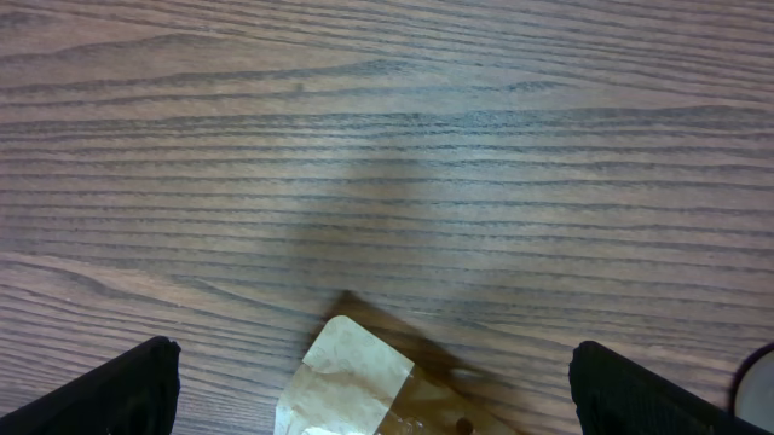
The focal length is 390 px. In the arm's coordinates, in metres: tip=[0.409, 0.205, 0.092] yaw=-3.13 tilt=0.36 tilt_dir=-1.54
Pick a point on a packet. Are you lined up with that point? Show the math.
Packet: pixel (358, 392)
Going straight down, the gripper lands at: (385, 274)
Error right in the picture ≈ -0.012 m
Error up in the picture ≈ -0.046 m
Picture right, in the arm's axes = (cos(yaw), sin(yaw)) = (cos(-3.13), sin(-3.13)) = (-1.000, -0.012)
Picture up, in the arm's axes = (-sin(yaw), cos(yaw)) = (0.012, -1.000)
Move = error right * picture right + error up * picture up = -0.012 * (-1.000, -0.012) + (-0.046) * (0.012, -1.000) = (0.011, 0.046) m
New position = tip + move = (0.409, 0.205) + (0.011, 0.046) = (0.420, 0.251) m
Distance to move = sqrt(0.011^2 + 0.046^2) = 0.047 m
Lined up (within 0.02 m)? 0.047 >= 0.02, so no
